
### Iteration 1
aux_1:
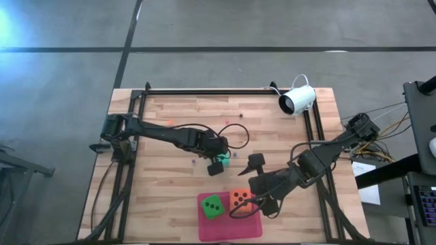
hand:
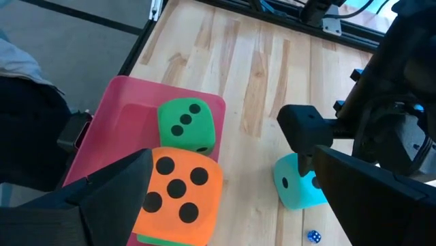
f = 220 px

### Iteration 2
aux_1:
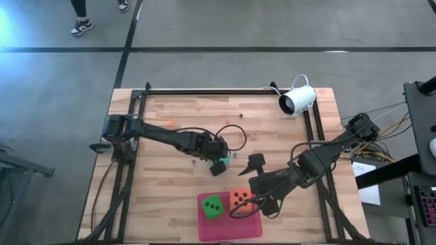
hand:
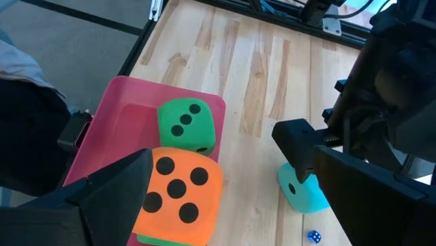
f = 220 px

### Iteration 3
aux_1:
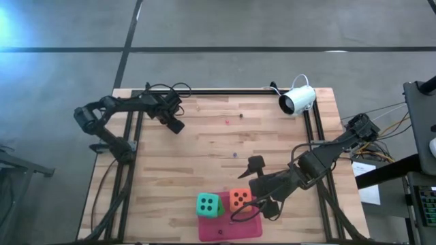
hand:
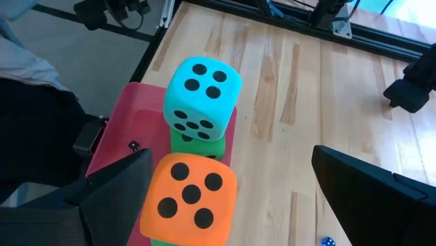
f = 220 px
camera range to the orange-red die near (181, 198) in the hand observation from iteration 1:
19.3 centimetres
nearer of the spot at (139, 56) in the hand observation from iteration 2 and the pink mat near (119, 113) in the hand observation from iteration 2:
The pink mat near (119, 113) in the hand observation from iteration 2
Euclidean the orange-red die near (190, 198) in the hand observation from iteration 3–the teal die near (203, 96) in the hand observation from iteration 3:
11.0 centimetres
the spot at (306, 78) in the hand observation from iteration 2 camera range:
50.3 centimetres
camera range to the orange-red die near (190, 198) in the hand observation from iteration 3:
19.6 centimetres
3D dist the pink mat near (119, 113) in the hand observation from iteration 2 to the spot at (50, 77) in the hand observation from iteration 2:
124.4 centimetres
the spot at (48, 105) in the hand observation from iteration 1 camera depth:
50.3 centimetres
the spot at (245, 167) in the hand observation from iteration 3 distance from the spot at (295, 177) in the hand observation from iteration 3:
9.0 centimetres
